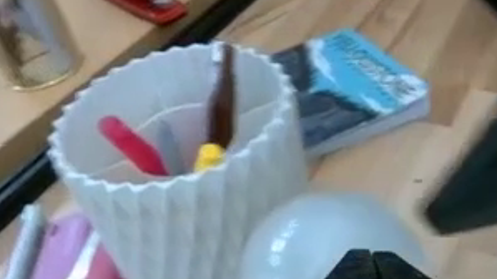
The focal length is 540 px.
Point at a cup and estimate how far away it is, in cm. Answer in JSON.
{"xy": [175, 221], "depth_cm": 23.0}
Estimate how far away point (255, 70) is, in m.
0.283
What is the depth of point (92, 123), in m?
0.276
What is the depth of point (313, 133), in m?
0.406
